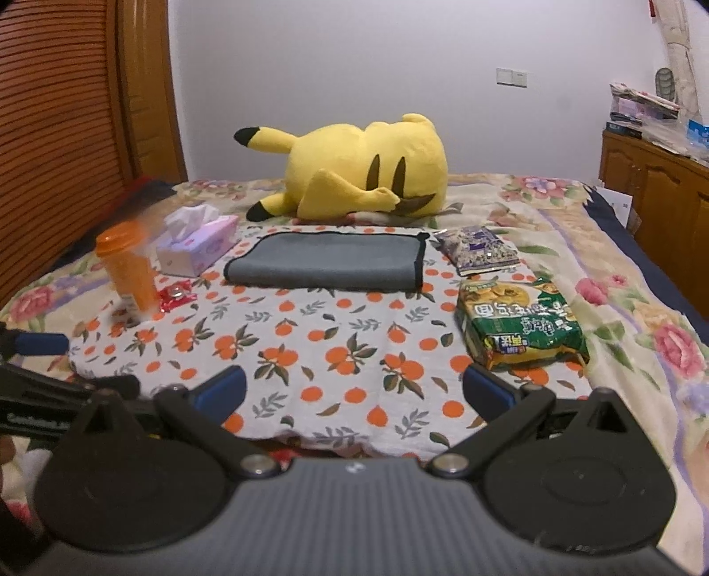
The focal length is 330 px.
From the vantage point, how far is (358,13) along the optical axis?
1263 millimetres

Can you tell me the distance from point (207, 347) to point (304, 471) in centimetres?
36.4

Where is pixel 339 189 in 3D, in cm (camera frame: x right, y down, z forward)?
(-3.7, -20.8, 65.2)

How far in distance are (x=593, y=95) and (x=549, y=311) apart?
70.82 inches

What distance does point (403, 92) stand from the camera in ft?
4.88

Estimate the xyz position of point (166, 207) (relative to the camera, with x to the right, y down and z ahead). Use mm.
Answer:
(-583, -258, 862)

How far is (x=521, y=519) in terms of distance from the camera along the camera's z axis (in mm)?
37

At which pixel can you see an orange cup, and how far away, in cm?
(128, 271), 37.1 cm

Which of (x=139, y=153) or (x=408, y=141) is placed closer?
(x=408, y=141)

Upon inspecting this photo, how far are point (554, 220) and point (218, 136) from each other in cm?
189.1

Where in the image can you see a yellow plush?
(360, 169)

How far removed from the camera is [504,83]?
1347mm

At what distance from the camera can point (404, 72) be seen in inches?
56.11

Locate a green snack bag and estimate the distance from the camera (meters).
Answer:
(519, 323), 0.325 meters

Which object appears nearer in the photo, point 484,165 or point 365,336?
point 365,336

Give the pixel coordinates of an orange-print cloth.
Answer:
(309, 345)

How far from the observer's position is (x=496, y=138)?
60.14 inches

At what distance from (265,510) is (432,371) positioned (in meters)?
0.31

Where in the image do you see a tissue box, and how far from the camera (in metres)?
[196, 249], 0.512 metres

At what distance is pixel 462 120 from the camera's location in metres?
1.51

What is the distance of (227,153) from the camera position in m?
1.82

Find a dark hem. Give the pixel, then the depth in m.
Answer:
(419,266), 0.451 m

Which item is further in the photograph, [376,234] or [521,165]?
[521,165]
